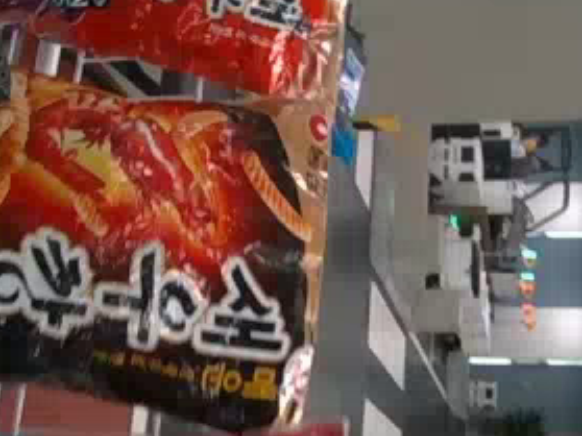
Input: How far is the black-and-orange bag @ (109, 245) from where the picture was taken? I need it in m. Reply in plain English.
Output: The camera sees the black-and-orange bag @ (109, 245) at a depth of 0.36 metres.
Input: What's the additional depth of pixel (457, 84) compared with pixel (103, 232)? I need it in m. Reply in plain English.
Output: Relative to pixel (103, 232), pixel (457, 84) is further back by 1.88 metres.
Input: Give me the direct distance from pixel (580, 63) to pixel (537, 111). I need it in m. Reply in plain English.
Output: Taking depth into account, pixel (580, 63) and pixel (537, 111) are 0.23 metres apart.
